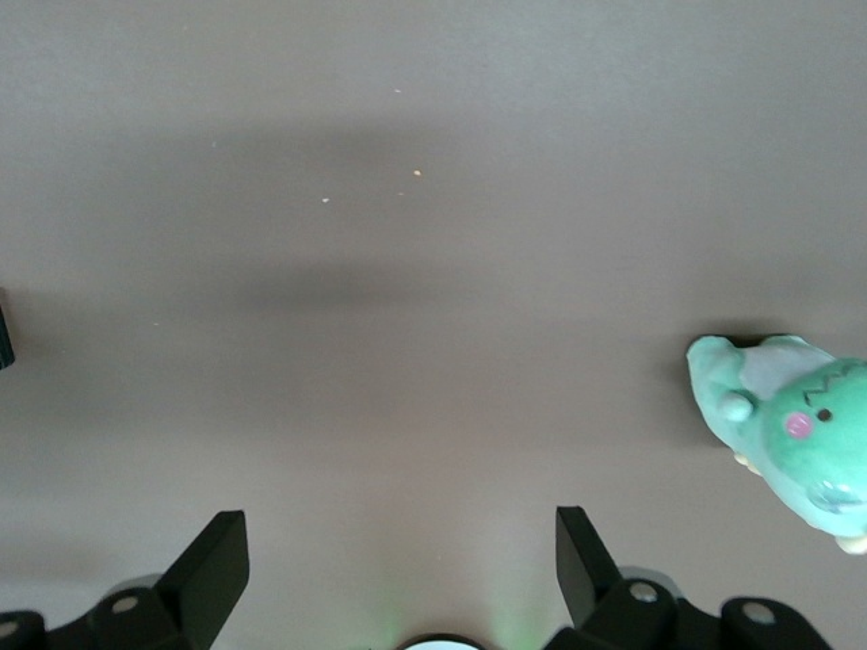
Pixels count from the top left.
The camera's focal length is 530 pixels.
### how far forward along the gripper's pointing direction is the green plush toy at (x=799, y=431) relative to the finger tips
I need it in millimetres. Answer in JSON.
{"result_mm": 174}

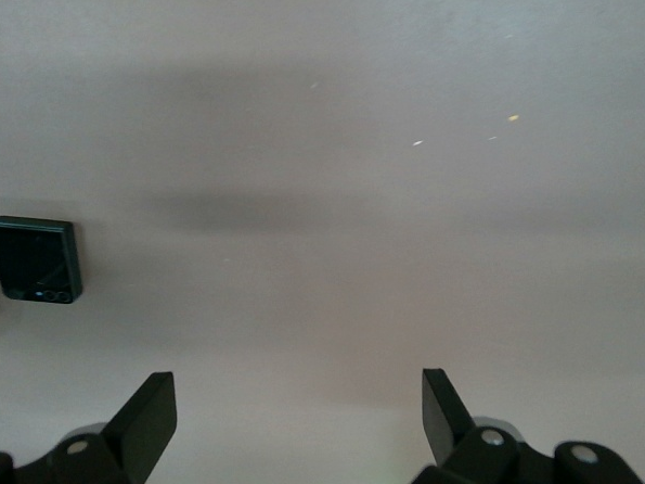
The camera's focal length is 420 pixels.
### how far forward along the gripper's pointing direction is the phone at (x=35, y=258) relative to the finger tips
I need it in millimetres. Answer in JSON.
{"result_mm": 233}

